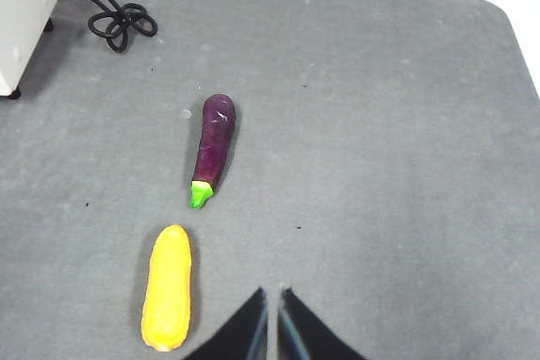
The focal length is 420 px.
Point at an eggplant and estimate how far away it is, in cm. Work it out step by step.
Location: (219, 107)
Edges: (199, 149), (226, 153)
Size in the image = sqrt((226 - 199)^2 + (153 - 149)^2) = 27 px
Physical size: about 3.3 cm
Distance from the camera = focal length * physical size / size in the image = 420 * 3.3 / 27 = 51.3 cm
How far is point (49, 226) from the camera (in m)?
0.47
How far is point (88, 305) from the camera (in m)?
0.43
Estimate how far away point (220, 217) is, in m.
0.50
